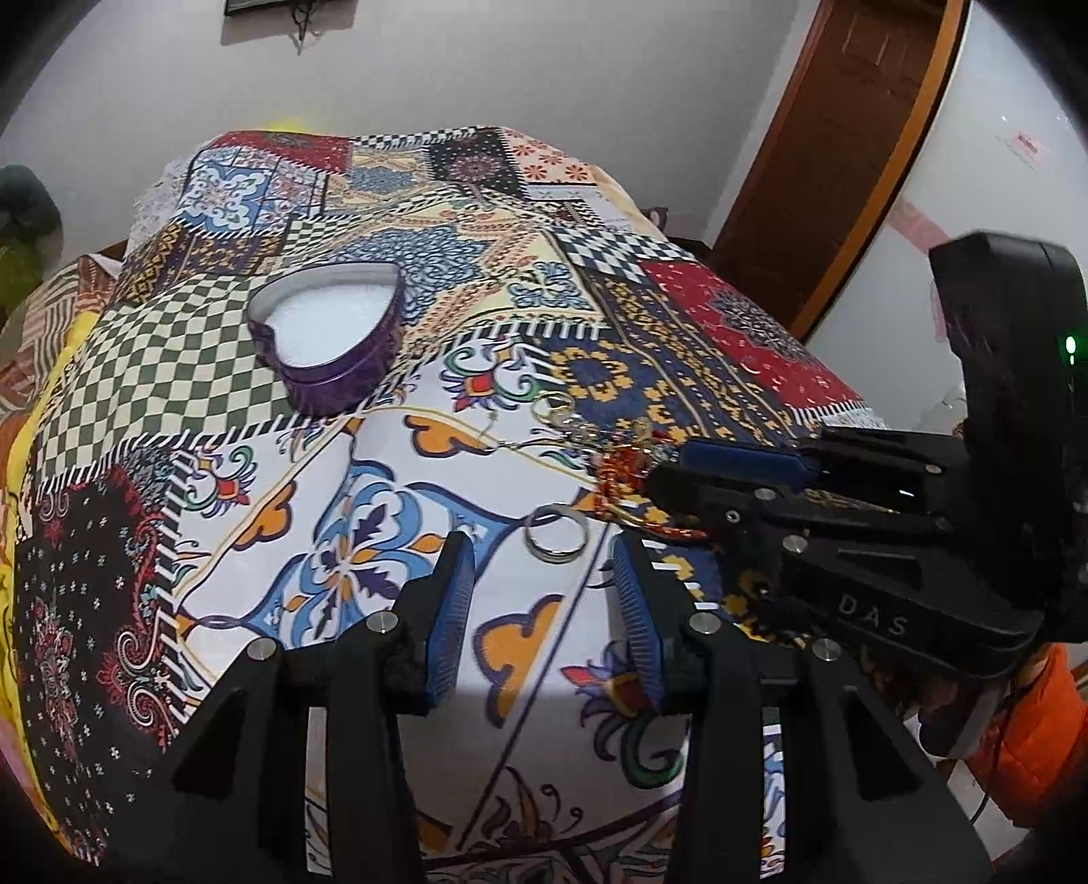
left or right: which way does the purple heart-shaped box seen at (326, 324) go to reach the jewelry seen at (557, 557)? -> Right
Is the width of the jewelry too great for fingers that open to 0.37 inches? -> Yes
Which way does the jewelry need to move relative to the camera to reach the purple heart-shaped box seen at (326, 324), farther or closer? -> Farther
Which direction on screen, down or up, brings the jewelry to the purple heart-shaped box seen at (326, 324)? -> Up
